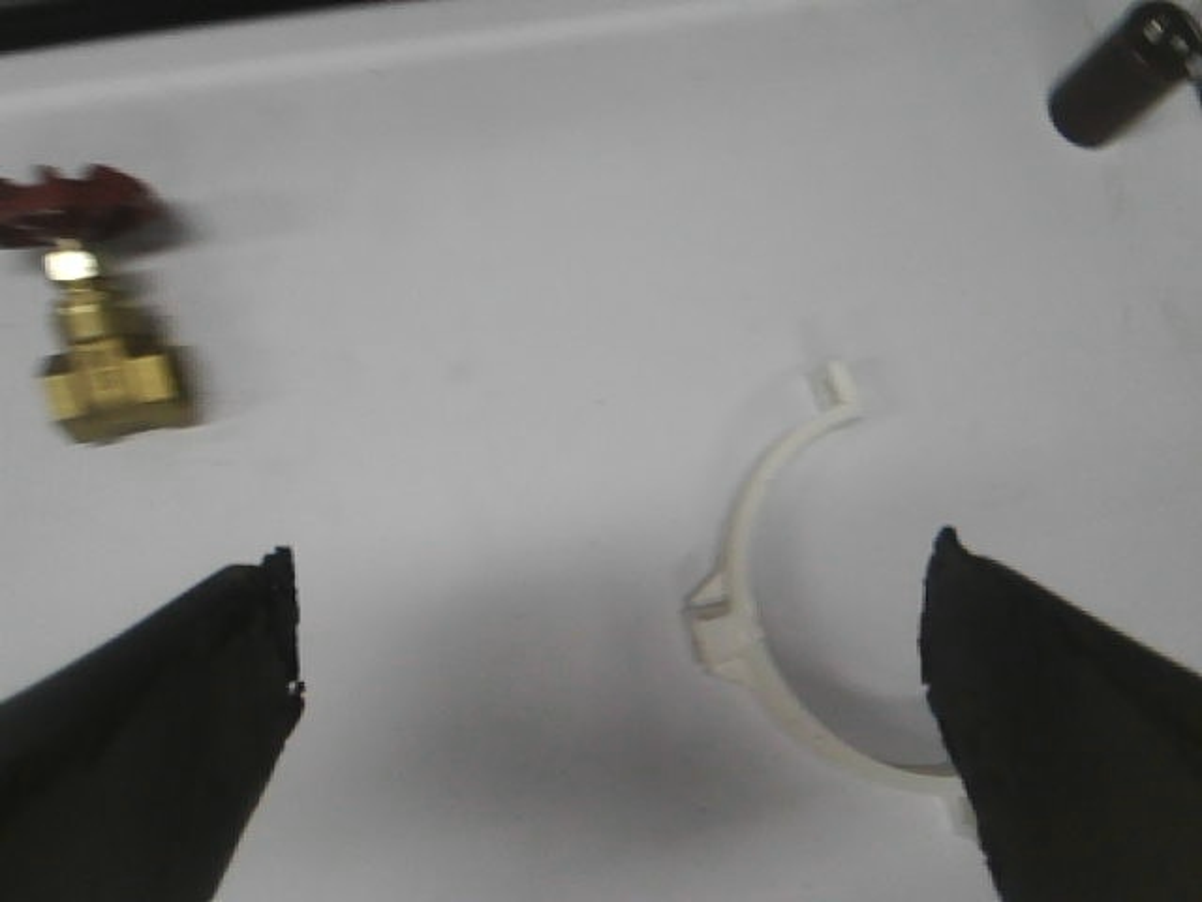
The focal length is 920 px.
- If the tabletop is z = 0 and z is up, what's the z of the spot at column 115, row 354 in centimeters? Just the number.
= 2.5
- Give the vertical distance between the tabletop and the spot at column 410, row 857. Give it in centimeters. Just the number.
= 0.0
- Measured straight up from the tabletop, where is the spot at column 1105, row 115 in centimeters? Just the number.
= 2.3
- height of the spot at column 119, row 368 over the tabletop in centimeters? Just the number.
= 2.4
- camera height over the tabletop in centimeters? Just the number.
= 29.4
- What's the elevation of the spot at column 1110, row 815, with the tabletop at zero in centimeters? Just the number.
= 22.2
